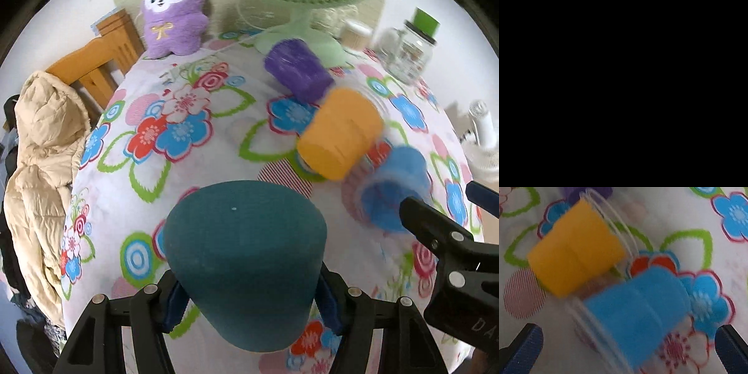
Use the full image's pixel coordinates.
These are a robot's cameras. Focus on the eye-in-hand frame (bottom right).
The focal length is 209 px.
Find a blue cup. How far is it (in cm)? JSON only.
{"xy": [636, 312], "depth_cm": 13.8}
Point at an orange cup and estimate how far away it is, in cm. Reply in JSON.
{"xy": [575, 252], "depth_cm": 16.1}
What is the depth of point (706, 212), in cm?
25.1
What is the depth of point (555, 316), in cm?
19.5
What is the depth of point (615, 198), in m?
0.256
